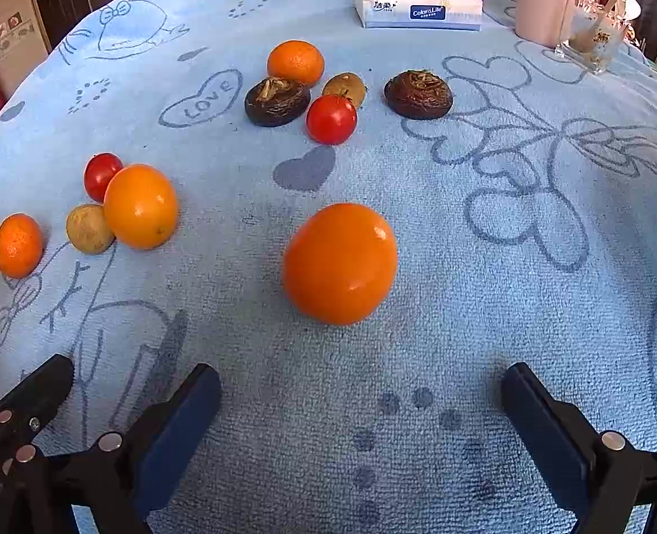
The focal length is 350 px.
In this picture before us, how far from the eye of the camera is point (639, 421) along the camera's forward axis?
8.1cm

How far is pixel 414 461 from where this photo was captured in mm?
91

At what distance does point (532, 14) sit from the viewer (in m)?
0.252

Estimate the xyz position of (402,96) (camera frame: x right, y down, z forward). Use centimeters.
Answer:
(4.1, -9.9, 18.2)

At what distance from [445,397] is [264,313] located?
7.1 centimetres

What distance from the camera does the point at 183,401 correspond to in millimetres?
87

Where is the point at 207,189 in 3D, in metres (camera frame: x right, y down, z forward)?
(-0.064, -0.040, 0.172)

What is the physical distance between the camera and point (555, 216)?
5.42 inches

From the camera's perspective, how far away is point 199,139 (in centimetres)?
20.2

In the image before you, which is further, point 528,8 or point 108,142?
point 528,8

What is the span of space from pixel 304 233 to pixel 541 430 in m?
0.095

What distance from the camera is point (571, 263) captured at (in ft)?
0.404

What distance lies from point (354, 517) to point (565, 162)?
199 mm

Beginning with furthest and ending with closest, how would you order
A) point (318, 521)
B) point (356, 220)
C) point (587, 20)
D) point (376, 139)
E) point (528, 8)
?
point (528, 8) > point (587, 20) > point (376, 139) > point (356, 220) > point (318, 521)

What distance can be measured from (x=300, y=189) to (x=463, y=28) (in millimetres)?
285

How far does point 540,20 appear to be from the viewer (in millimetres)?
251

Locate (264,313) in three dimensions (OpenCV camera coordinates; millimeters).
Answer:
(-24, 17, 128)

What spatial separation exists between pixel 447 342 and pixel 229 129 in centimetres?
17.9

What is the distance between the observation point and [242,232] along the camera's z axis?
152 mm

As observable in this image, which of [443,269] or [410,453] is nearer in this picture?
[410,453]

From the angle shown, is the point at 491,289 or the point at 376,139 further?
the point at 376,139

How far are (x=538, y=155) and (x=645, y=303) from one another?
10.0cm

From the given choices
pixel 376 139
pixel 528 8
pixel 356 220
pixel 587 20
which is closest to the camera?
pixel 356 220
